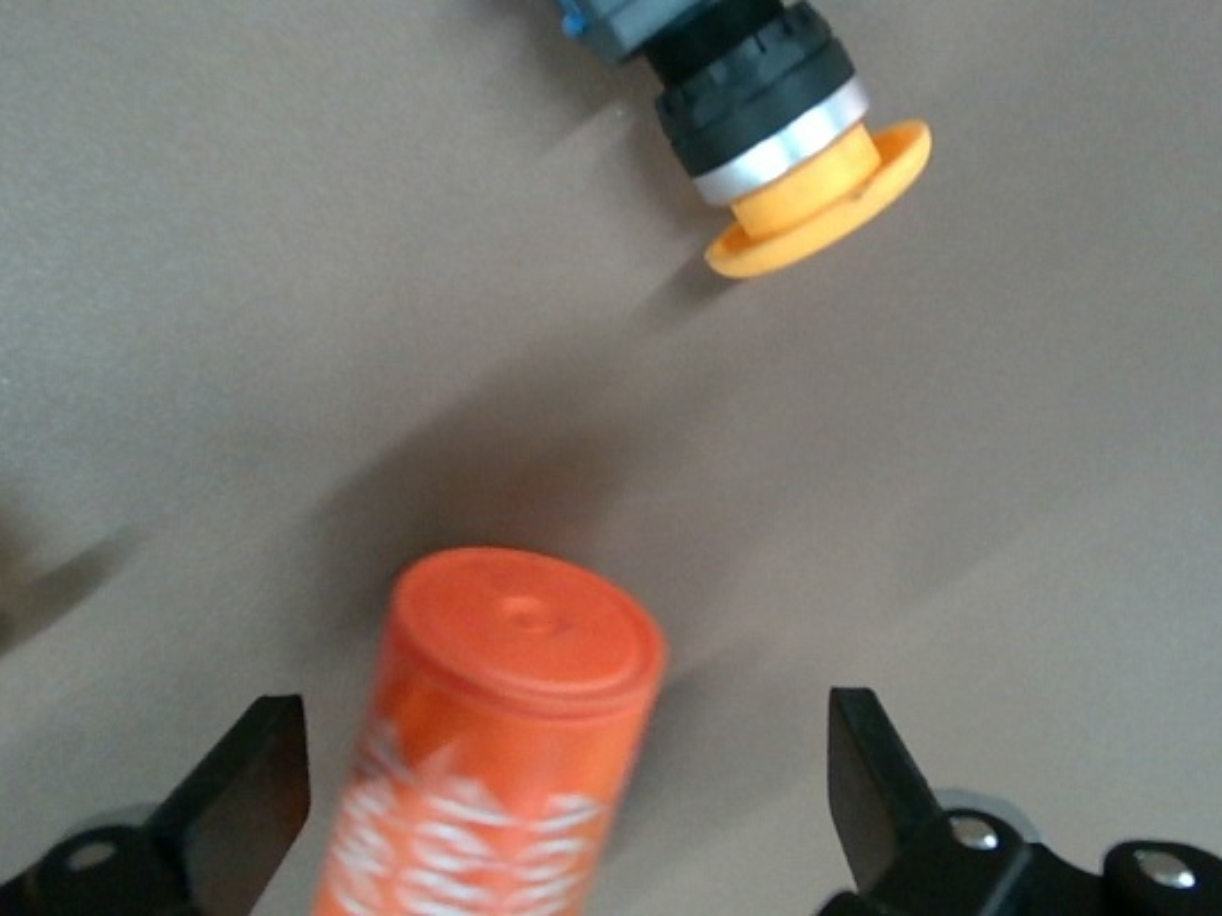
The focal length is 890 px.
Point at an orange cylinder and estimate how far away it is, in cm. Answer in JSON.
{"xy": [517, 686], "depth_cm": 12.4}
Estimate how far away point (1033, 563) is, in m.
0.190
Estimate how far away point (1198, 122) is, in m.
0.167
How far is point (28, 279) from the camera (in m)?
0.139
